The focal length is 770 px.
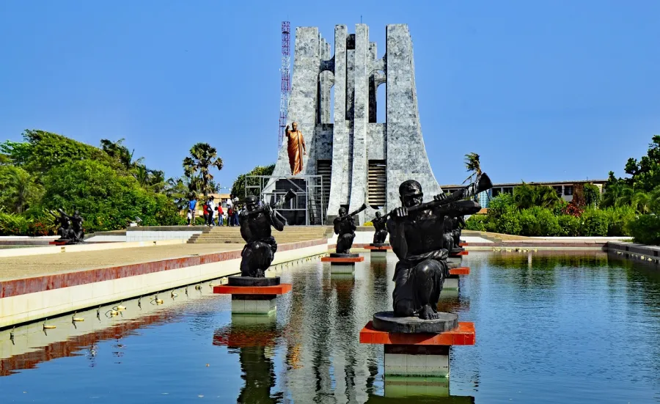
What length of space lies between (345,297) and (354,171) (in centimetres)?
3170

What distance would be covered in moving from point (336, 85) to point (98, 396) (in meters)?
40.2

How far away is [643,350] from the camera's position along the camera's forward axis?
8203 millimetres

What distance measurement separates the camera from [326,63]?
47594 mm

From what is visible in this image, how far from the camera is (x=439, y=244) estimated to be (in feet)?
22.2

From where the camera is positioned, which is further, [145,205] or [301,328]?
[145,205]

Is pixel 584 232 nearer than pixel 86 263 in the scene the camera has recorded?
No

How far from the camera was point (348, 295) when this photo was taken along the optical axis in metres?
13.6

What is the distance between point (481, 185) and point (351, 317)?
15.3 feet

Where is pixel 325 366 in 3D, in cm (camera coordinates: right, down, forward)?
(-5, 156, 732)

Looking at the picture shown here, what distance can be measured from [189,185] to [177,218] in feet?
54.5

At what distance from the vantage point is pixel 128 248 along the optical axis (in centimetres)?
2588

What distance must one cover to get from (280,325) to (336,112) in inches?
1434

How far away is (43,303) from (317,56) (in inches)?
1505

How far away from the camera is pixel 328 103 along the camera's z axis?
50250 mm

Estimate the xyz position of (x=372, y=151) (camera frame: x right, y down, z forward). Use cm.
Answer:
(255, -305, 4669)

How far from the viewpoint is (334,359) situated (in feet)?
25.1

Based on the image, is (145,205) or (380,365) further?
(145,205)

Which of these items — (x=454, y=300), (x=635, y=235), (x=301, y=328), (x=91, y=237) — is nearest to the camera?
(x=301, y=328)

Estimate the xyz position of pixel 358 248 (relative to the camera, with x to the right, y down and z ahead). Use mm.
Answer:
(1168, 1942, 32000)

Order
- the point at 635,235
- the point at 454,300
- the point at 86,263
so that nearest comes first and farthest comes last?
the point at 454,300, the point at 86,263, the point at 635,235

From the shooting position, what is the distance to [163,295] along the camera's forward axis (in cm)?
1354

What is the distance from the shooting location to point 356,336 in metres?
9.03
